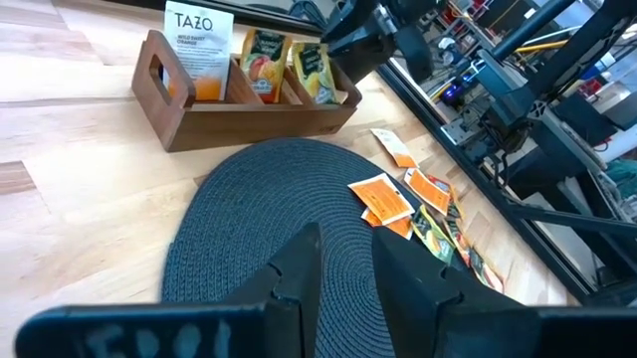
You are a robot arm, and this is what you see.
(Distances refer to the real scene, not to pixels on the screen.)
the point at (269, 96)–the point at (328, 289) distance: 0.217 meters
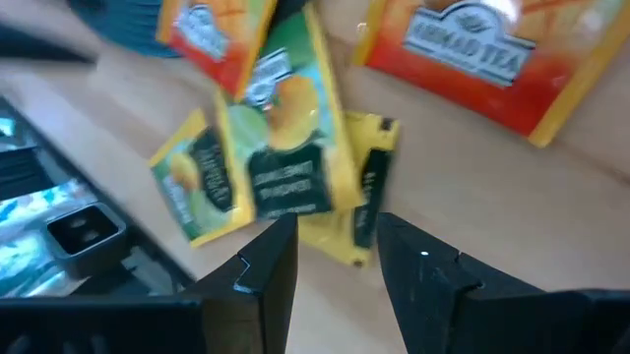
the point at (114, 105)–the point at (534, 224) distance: 0.242 meters
